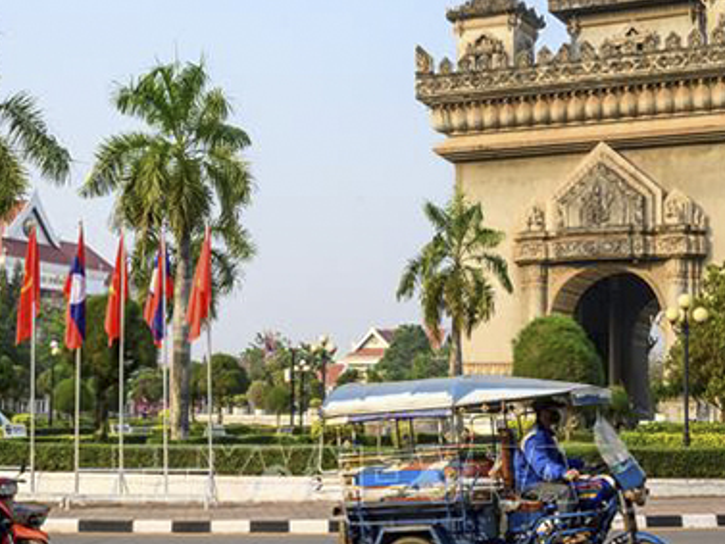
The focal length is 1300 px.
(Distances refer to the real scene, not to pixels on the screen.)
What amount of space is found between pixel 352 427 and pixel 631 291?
41318 mm

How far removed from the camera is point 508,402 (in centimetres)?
1014

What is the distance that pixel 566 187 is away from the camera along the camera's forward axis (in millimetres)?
45443

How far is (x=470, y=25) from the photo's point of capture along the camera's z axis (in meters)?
49.5

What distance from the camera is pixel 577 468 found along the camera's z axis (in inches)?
392

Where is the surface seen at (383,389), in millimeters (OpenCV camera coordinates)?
(170, 944, 10461)

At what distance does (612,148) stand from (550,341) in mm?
10071

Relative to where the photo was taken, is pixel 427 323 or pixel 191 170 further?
pixel 427 323

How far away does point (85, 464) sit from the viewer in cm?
2559

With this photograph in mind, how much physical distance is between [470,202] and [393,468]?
37.3 metres

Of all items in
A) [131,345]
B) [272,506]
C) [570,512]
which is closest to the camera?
[570,512]

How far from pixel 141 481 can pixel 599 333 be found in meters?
30.3

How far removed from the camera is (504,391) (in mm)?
10004

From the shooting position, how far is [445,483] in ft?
32.8

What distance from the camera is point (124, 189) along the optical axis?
91.1 ft

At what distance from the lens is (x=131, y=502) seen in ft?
69.6

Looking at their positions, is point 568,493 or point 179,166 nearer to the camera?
point 568,493

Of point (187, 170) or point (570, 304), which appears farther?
point (570, 304)

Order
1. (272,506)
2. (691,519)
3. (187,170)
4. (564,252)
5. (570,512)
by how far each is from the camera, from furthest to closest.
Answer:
(564,252) → (187,170) → (272,506) → (691,519) → (570,512)

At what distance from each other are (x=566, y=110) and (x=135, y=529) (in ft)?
104

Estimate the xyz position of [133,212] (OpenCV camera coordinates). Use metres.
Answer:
(-4.89, -1.27, 27.77)

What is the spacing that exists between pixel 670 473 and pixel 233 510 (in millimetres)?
8123

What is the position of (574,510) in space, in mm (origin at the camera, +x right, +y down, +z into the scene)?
(1577, 1778, 9703)
